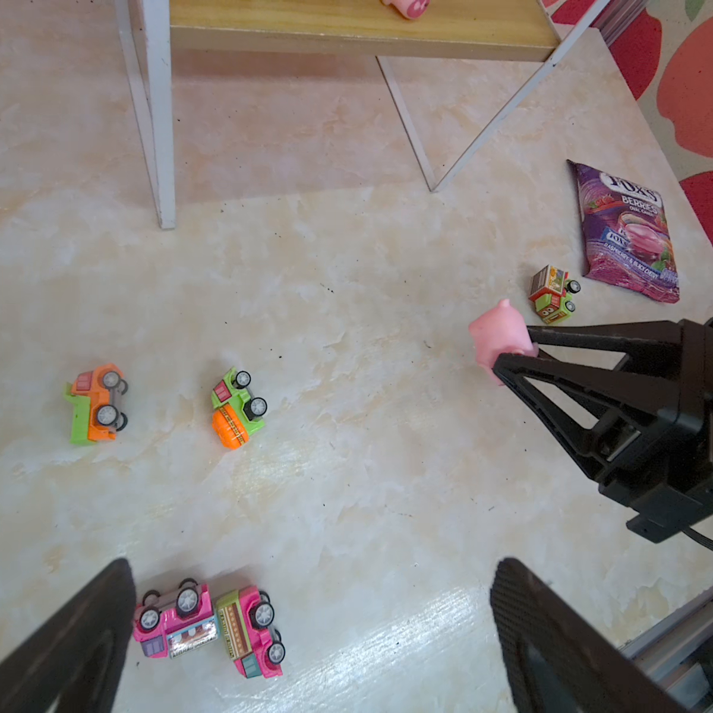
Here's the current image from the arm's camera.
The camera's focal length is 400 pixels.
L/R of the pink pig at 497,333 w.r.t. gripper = Right
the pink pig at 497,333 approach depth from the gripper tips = 15.2 centimetres
